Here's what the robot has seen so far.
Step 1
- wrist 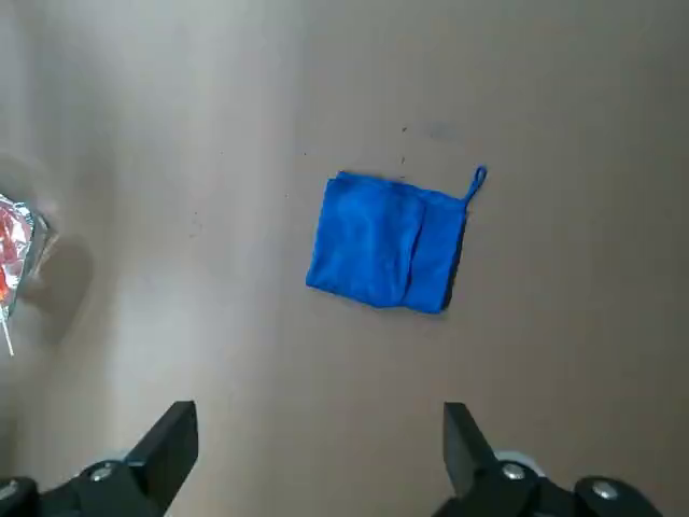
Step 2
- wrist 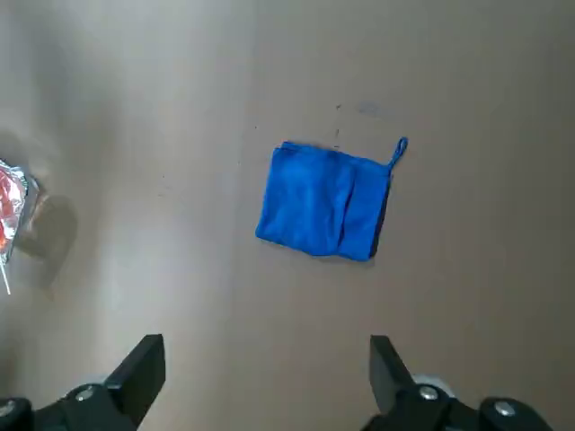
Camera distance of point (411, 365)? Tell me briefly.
Somewhere near 20.8 inches.
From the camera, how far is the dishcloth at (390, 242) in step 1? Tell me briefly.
Somewhere near 19.6 inches.
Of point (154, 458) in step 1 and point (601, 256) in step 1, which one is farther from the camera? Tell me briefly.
Point (601, 256) in step 1 is further away.
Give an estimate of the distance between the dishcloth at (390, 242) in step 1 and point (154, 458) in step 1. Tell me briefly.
Best guess: 16.1 inches.
